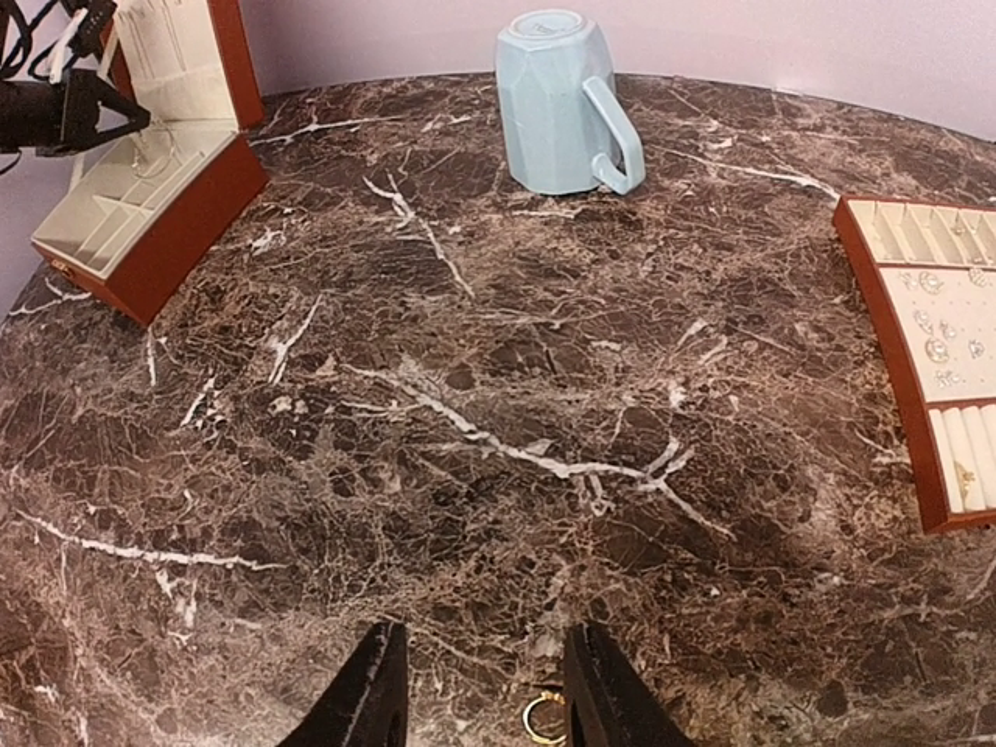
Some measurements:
In the eye-in-hand camera, the up/down gap between the gripper's aim and the wooden box at column 922, row 257 is 1.8 inches up.
I need to move sideways to line up with the wooden box at column 922, row 257, and the move is 10.5 inches to the right.
Only counting the approach direction, the wooden box at column 922, row 257 is forward of the fingertip plane by 7.5 inches.
